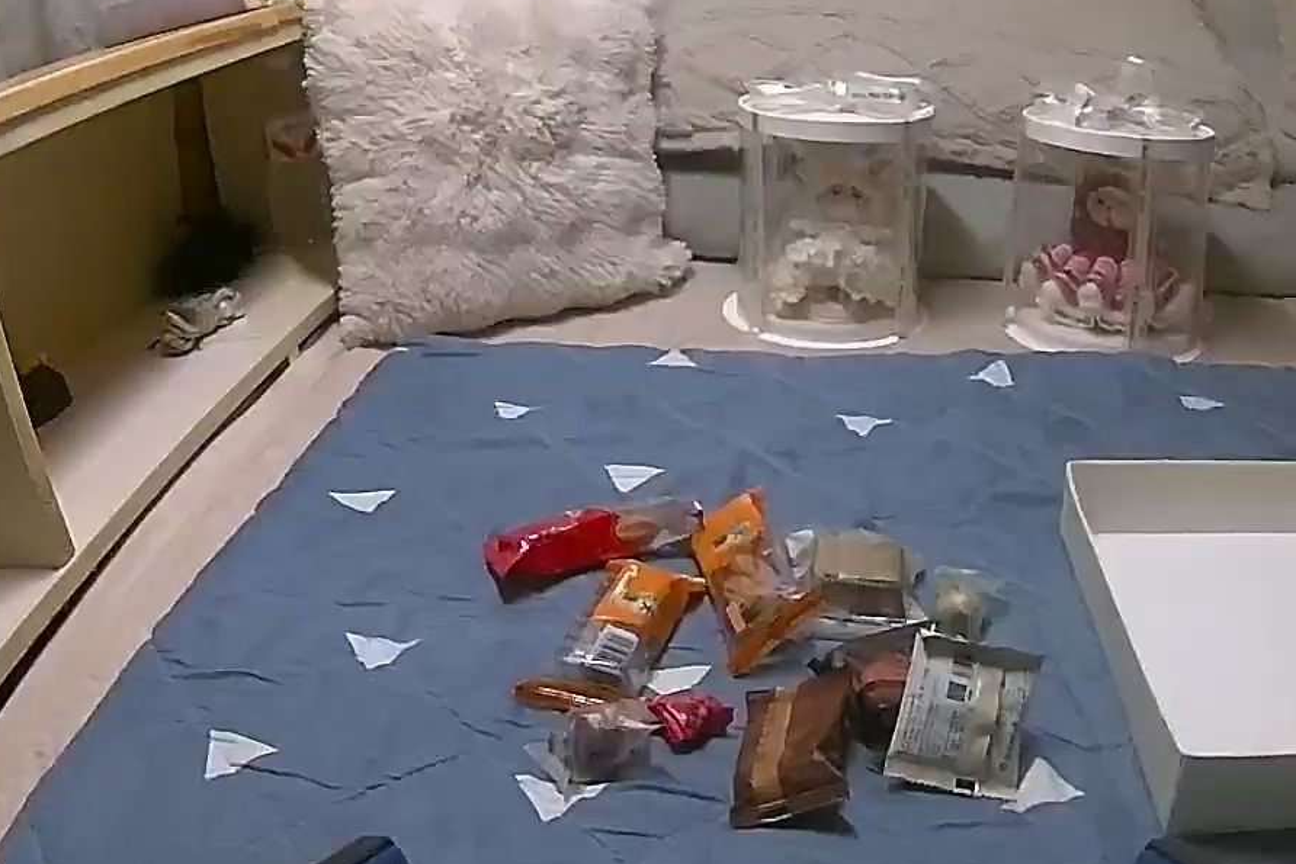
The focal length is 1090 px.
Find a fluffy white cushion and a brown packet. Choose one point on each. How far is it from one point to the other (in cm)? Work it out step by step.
Fluffy white cushion: pixel (478, 95), depth ≈ 84.5 cm
Brown packet: pixel (792, 744), depth ≈ 48.0 cm
Offset across the image ≈ 56.4 cm
Depth offset = 84.5 − 48.0 = 36.5 cm
Straight-line distance = √(offset across the image² + depth offset²) = √(56.4² + 36.5²) = 67.2 cm
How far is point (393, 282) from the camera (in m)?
0.871
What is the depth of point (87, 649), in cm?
53.0
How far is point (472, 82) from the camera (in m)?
0.841
